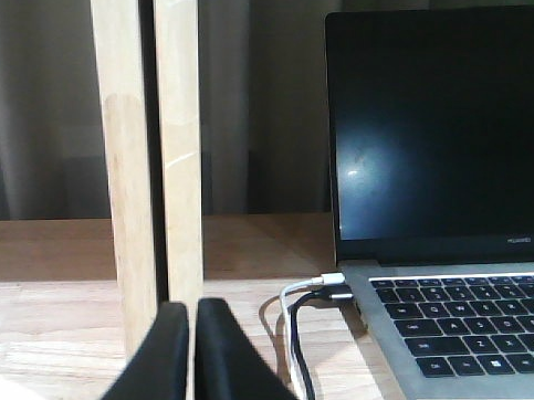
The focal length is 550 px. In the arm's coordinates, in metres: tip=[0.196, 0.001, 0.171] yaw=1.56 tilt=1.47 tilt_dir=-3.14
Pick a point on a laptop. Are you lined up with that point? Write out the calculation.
Laptop: at (443, 96)
Going straight down, the gripper lands: below the picture
Offset right in the picture: about 0.213 m
Offset up in the picture: about 0.362 m
Picture right, in the arm's axes = (cos(yaw), sin(yaw)) = (cos(1.56), sin(1.56)) = (0.011, 1.000)
Picture up, in the arm's axes = (-sin(yaw), cos(yaw)) = (-1.000, 0.011)
Move = offset right * picture right + offset up * picture up = 0.213 * (0.011, 1.000) + 0.362 * (-1.000, 0.011) = (-0.360, 0.217) m
Target = tip + move = (0.196, 0.001) + (-0.360, 0.217) = (-0.164, 0.218) m
Length of the move = sqrt((-0.360)^2 + 0.217^2) = 0.420 m
Lined up (within 0.02 m)? 0.420 >= 0.02, so no
